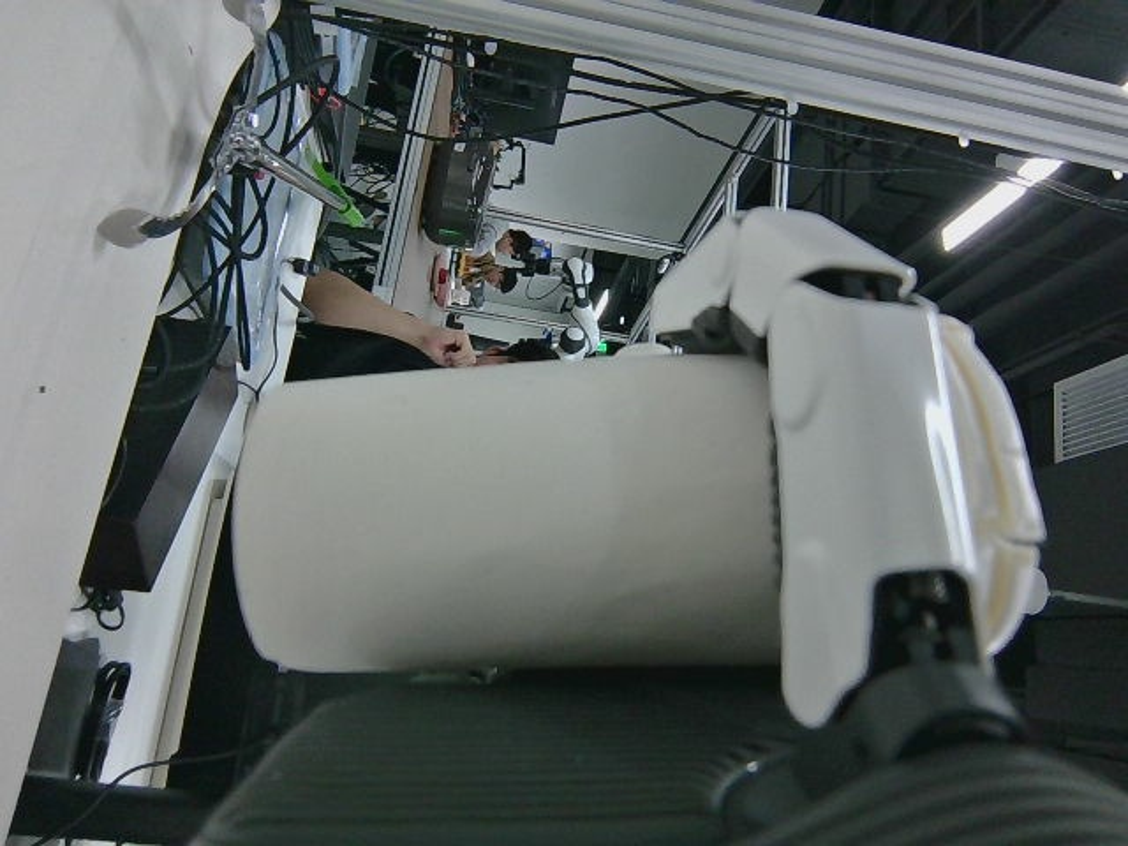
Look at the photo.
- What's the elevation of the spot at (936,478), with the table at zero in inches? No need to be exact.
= 10
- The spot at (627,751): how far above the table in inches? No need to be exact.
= 9
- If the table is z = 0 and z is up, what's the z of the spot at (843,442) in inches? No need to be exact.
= 10
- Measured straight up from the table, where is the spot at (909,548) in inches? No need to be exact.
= 10
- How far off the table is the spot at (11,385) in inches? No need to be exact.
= 0
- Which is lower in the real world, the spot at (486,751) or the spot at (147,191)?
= spot at (147,191)
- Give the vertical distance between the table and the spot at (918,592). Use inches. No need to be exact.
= 10
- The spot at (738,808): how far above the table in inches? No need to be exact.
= 10
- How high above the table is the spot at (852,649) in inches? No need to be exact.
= 10
